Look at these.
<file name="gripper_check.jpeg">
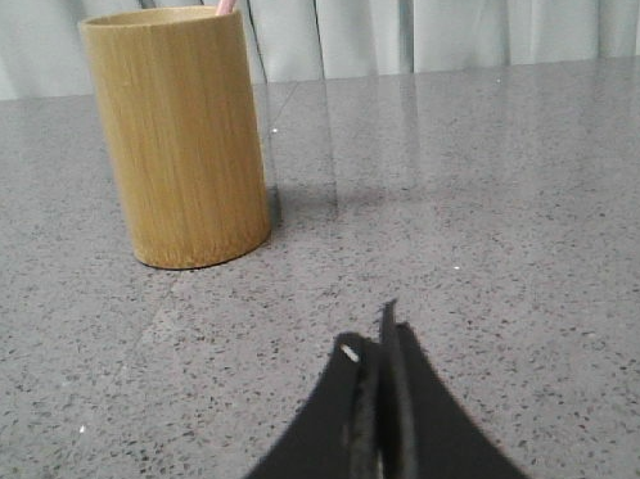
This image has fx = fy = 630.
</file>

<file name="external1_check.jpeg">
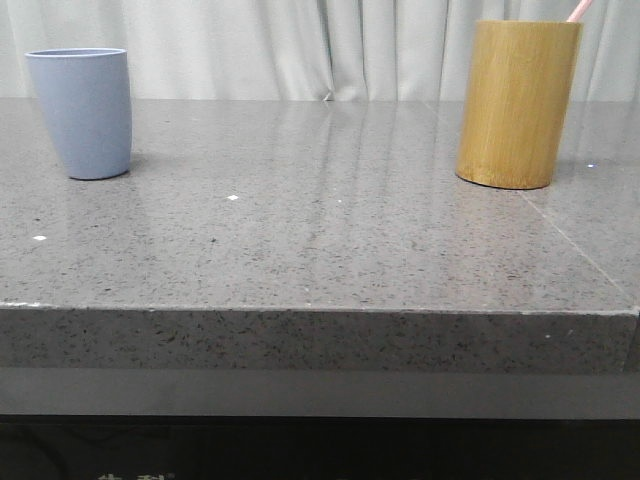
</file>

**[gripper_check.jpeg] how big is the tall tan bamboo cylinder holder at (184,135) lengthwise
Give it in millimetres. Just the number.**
149

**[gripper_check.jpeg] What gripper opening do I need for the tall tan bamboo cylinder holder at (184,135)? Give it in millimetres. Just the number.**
77

